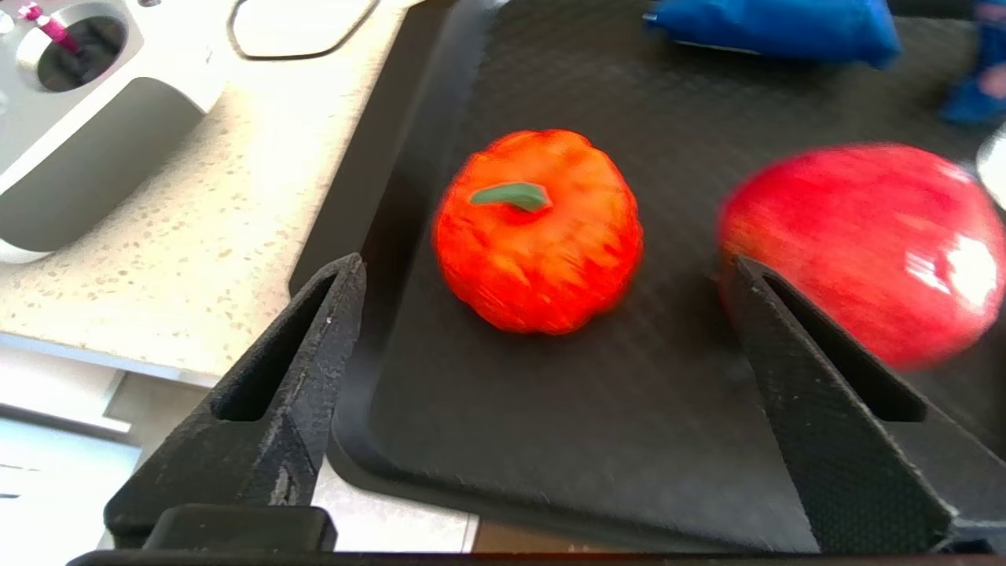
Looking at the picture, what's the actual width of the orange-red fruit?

3.1 inches

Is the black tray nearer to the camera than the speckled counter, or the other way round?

The black tray

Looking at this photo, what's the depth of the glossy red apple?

6.0 inches

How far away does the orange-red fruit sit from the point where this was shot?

7.1 inches

